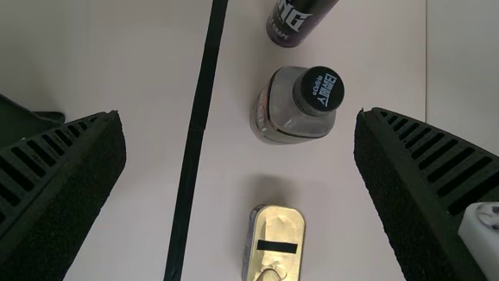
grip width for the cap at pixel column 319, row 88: 0.04 metres
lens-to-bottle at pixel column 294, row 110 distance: 0.29 metres
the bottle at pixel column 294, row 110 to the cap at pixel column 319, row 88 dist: 0.03 metres
